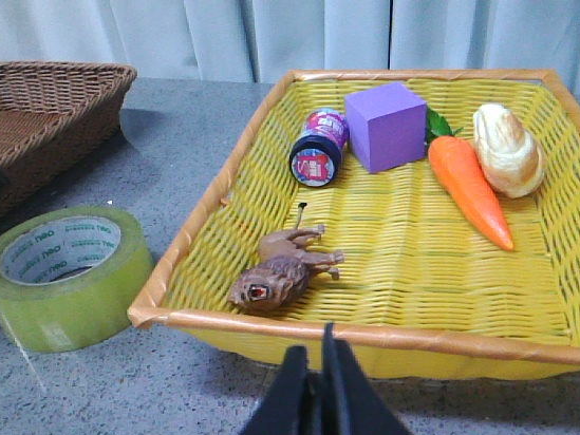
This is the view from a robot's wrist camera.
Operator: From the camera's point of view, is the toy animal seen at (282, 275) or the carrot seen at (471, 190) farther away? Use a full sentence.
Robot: Of the carrot seen at (471, 190) and the toy animal seen at (282, 275), the camera is farther from the carrot.
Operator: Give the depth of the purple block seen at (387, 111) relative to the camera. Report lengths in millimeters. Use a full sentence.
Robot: The estimated depth of the purple block seen at (387, 111) from the camera is 477mm.
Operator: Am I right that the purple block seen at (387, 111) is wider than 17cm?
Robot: No.
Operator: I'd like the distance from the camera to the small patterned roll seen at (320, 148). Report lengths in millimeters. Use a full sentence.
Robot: In camera coordinates, the small patterned roll seen at (320, 148) has a depth of 467mm.
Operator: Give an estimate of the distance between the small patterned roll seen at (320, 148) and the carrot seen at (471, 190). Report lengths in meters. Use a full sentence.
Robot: The carrot seen at (471, 190) lies at a distance from the small patterned roll seen at (320, 148) of about 0.136m.
